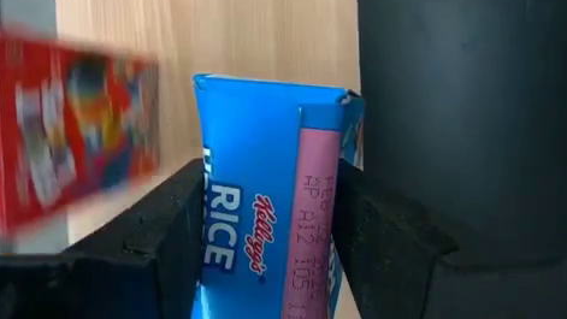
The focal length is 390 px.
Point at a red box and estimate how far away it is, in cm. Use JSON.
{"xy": [31, 108], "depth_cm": 14.8}
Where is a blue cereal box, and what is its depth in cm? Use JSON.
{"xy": [281, 128], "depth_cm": 8.6}
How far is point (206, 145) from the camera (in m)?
0.092
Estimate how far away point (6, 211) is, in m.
0.135
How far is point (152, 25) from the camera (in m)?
0.245
